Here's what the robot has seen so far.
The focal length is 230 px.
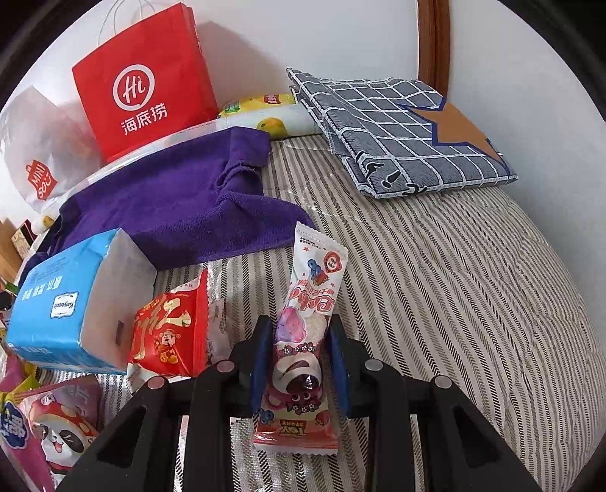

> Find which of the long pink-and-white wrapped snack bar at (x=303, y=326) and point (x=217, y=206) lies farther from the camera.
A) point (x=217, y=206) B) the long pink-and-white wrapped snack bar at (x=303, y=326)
A
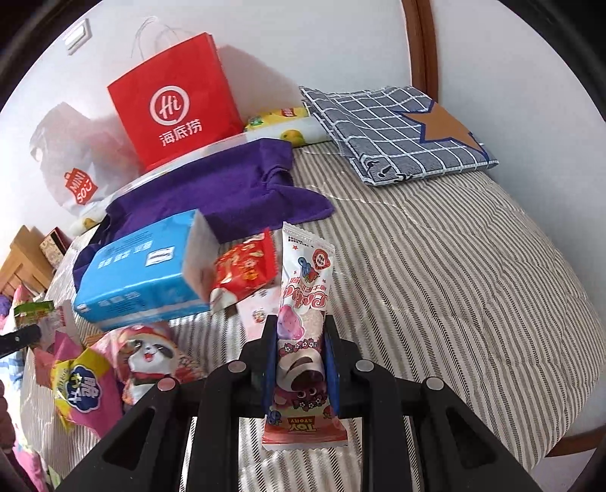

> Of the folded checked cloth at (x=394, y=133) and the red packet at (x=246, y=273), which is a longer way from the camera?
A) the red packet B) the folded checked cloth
B
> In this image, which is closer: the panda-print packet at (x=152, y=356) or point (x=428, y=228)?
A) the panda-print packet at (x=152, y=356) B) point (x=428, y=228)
A
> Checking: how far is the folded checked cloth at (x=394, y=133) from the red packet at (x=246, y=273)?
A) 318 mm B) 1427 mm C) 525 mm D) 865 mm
A
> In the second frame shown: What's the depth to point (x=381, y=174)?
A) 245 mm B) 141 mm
A
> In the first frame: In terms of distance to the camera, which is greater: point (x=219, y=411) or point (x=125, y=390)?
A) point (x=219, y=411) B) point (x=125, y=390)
B
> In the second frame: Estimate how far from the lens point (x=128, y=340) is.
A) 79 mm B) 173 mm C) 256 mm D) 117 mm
D
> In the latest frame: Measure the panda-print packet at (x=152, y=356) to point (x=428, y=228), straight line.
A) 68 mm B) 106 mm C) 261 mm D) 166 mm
C
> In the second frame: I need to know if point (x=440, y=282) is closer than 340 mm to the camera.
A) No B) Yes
B
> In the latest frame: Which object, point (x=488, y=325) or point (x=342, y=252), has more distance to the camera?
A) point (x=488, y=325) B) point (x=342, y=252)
B
